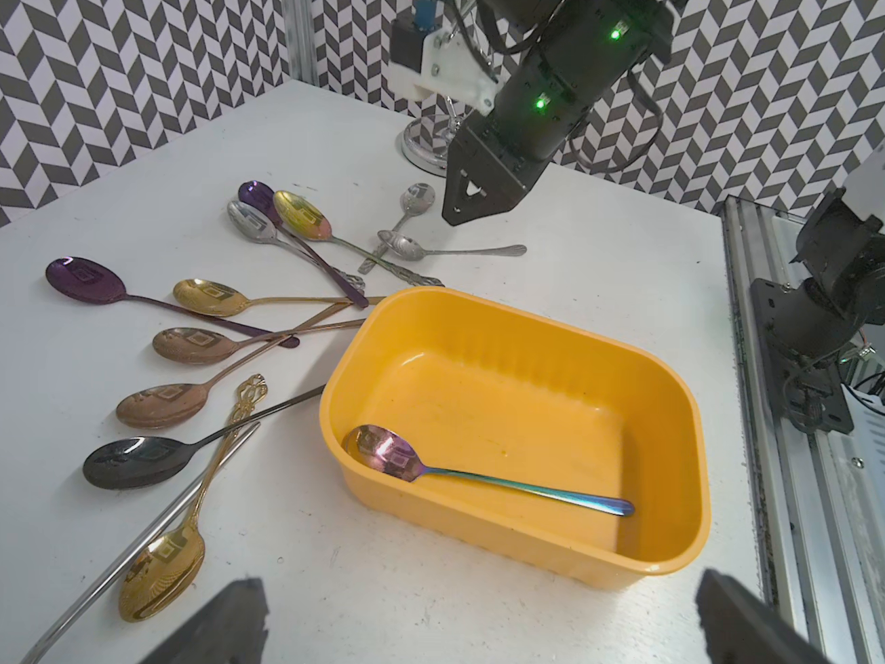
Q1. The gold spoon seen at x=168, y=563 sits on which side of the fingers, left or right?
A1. That's left.

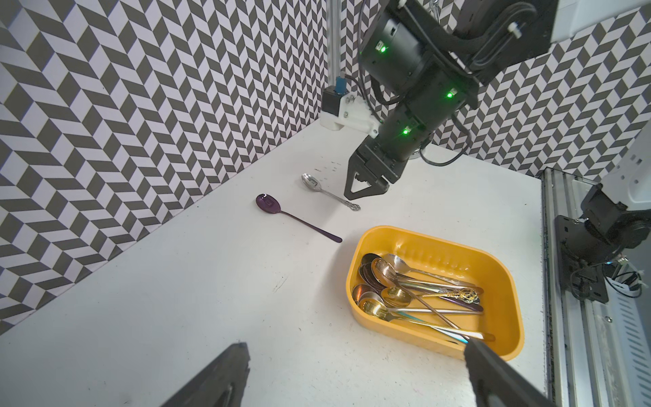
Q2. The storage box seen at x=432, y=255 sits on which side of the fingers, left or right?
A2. That's right.

